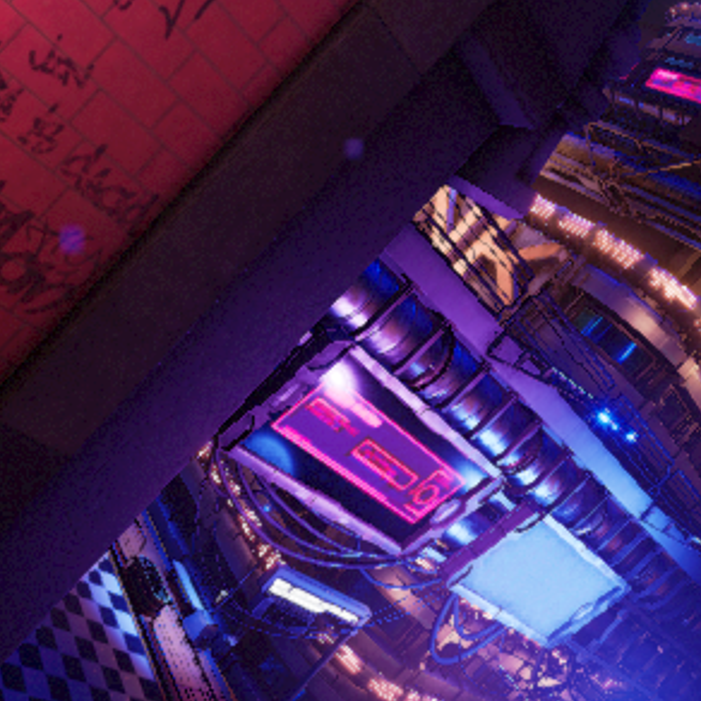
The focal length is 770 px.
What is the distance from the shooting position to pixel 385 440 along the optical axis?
640 inches

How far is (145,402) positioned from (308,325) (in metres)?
2.71

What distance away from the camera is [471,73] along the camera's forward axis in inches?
431

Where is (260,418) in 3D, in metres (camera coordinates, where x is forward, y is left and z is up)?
(13.97, 1.66, -1.11)

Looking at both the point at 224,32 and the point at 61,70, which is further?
the point at 224,32

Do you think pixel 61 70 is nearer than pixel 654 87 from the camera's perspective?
Yes

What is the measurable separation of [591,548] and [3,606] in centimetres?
1623

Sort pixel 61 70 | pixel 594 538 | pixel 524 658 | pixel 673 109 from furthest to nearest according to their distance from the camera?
pixel 673 109 → pixel 524 658 → pixel 594 538 → pixel 61 70

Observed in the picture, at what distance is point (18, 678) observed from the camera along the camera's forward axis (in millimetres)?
23155

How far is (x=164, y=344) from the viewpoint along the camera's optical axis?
912cm

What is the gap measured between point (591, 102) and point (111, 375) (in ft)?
31.0

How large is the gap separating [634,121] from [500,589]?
60.9 metres

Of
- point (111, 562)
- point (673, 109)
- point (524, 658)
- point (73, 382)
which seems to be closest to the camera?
point (73, 382)

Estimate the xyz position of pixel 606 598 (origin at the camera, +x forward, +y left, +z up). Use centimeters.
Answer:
(2568, -708, -676)

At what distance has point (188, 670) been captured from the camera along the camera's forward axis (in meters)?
31.1

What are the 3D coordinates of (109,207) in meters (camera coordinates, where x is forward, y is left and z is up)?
(8.05, 2.66, 1.56)

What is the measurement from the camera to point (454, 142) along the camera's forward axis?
11.6m

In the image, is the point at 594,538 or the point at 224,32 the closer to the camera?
the point at 224,32

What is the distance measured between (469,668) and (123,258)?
109 ft

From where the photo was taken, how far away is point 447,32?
29.1ft

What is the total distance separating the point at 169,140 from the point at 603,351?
26.9 metres

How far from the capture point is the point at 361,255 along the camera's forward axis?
11.8 meters

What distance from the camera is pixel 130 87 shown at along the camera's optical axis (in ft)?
24.3
